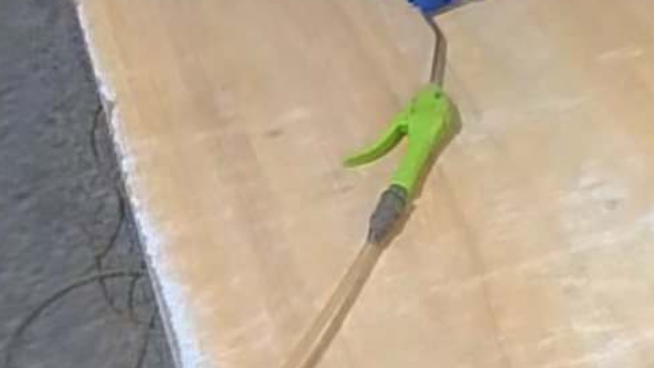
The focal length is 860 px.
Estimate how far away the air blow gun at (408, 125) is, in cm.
77.8
